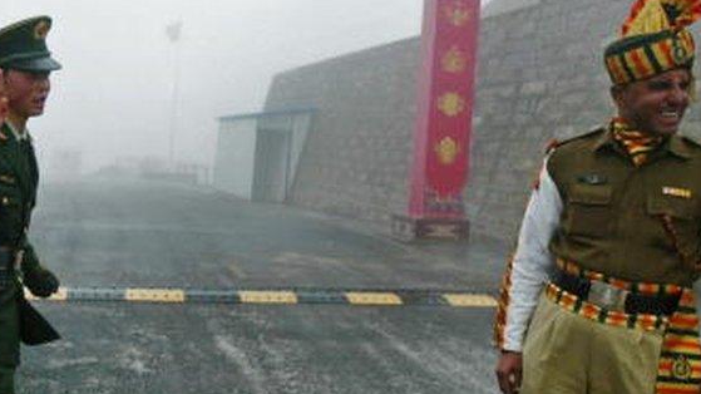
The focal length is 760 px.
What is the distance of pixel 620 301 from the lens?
7.44 ft

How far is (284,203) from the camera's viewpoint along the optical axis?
81.6 ft

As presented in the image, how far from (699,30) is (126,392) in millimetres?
9971

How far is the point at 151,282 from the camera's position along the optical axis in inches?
308

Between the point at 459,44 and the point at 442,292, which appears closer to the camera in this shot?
the point at 442,292

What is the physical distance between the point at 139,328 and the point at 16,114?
359 centimetres

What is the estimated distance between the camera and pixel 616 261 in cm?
229

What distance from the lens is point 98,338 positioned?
217 inches

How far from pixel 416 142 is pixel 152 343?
9.03 meters

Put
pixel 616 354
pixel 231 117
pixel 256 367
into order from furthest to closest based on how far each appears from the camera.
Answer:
pixel 231 117 > pixel 256 367 > pixel 616 354

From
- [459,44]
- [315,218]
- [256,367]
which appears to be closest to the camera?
[256,367]

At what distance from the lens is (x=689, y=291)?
7.65 feet

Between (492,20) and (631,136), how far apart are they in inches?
610

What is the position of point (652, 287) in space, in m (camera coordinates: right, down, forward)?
(0.85, 0.26, 2.27)

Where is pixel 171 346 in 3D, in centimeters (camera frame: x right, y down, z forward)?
(-130, 109, 543)

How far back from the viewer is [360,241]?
13.4 meters

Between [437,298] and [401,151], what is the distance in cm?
1126

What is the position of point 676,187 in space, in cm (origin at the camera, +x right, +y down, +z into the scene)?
(92, -3, 227)

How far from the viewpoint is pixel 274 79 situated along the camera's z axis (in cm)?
3341

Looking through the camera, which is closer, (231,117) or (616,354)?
(616,354)

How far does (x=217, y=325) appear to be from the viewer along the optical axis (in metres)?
6.17

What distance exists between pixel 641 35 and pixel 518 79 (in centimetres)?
1369

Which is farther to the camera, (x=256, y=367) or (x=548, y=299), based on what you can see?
(x=256, y=367)
